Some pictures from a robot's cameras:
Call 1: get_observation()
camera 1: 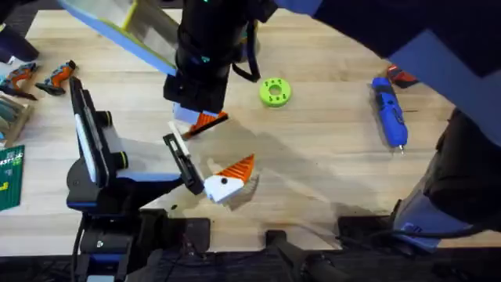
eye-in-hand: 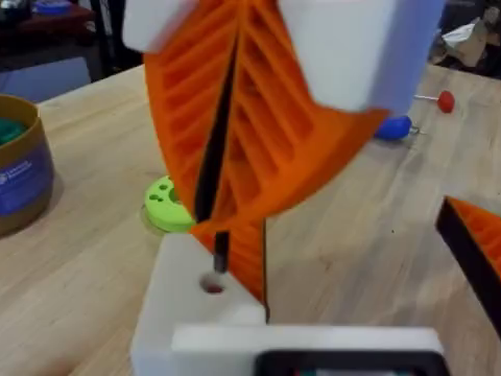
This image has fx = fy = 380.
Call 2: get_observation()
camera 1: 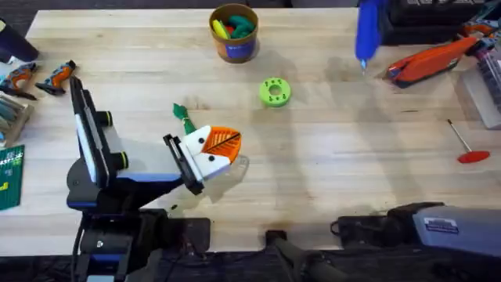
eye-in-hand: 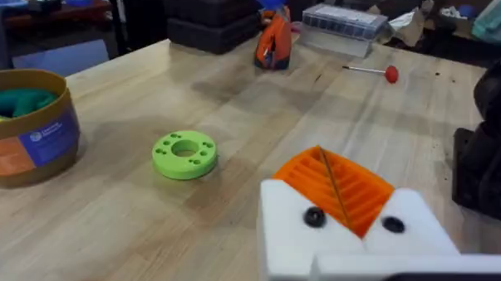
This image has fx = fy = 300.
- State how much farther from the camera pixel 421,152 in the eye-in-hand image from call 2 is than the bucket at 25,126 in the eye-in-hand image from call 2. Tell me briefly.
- Something like 0.158 m.
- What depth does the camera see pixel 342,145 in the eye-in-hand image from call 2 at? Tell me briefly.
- Close to 0.481 m.
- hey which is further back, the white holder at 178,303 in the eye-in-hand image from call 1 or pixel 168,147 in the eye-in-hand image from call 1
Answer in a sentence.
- It would be pixel 168,147 in the eye-in-hand image from call 1.
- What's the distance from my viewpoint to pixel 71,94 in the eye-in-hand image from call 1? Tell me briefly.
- Approximately 0.652 m.
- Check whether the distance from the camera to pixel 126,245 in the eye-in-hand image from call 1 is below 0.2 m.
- no
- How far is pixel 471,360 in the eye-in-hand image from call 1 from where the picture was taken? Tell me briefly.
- 0.300 m or so.
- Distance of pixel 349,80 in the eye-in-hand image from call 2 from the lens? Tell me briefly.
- Estimated at 0.680 m.
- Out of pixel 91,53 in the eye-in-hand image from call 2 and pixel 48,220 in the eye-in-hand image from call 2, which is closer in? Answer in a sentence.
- I'd say pixel 48,220 in the eye-in-hand image from call 2.
